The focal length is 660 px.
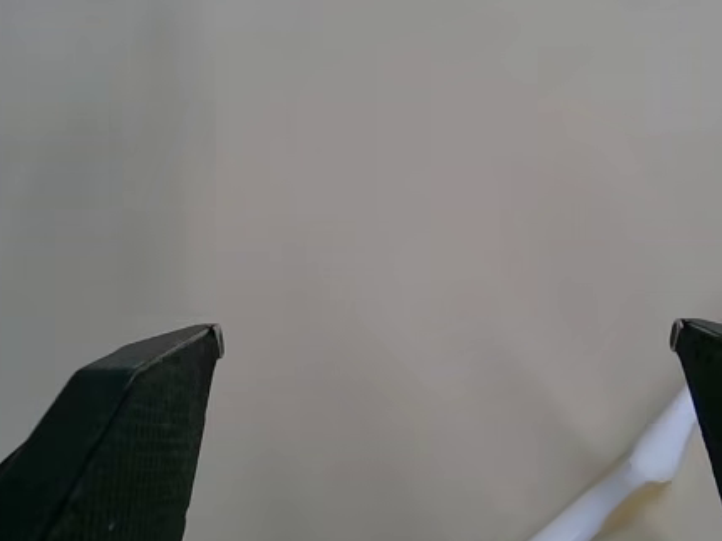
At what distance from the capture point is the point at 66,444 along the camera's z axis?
0.066 metres

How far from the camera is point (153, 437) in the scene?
77 millimetres

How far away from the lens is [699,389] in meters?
0.092

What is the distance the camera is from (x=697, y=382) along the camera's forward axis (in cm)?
9.3

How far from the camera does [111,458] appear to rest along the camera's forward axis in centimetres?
6.8

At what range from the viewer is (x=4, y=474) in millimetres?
63

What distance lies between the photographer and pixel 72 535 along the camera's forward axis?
6.1 centimetres
